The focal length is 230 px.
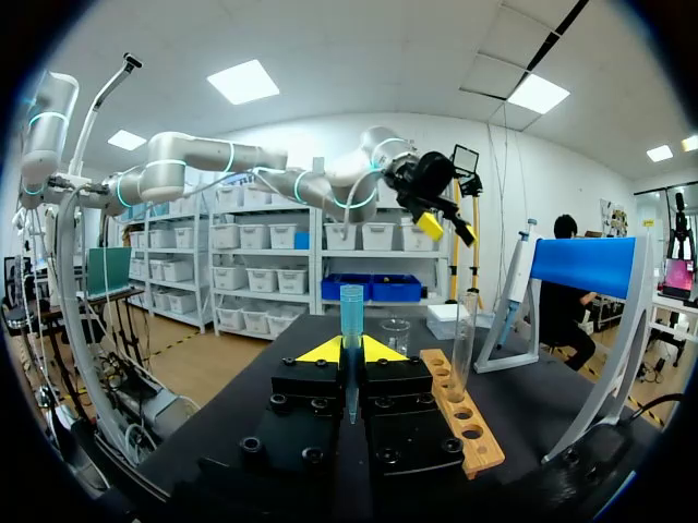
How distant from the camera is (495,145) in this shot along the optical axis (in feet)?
7.437

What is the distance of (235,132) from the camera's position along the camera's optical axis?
2604 mm

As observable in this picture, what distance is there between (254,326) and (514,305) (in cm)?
221.1

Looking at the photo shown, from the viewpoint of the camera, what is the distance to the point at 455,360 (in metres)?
0.198

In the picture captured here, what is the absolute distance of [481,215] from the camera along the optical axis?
230.6cm

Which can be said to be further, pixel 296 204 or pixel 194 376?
pixel 296 204

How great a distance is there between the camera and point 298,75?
5.563ft

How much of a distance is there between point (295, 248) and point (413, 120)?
2031 millimetres

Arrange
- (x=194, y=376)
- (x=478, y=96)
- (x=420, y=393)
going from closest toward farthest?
(x=420, y=393)
(x=194, y=376)
(x=478, y=96)

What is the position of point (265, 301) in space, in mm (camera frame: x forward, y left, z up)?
(2348, 959, -503)

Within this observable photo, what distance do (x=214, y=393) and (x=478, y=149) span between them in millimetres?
3526

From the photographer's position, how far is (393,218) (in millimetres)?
2289

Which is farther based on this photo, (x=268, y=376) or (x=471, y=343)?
(x=268, y=376)

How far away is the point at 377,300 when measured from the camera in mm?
1879

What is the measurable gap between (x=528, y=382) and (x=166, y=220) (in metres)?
3.654

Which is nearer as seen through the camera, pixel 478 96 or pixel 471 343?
pixel 471 343

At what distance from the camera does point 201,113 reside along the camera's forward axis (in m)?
2.030

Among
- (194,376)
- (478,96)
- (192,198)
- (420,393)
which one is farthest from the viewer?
(192,198)

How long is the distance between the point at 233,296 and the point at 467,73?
3432 millimetres

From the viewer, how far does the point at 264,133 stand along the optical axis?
100.60 inches

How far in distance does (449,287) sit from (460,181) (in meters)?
1.052

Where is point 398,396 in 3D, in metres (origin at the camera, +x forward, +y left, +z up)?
(0.070, -0.016, -0.050)

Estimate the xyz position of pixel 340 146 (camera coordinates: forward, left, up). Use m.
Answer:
(2.457, 0.149, 1.255)
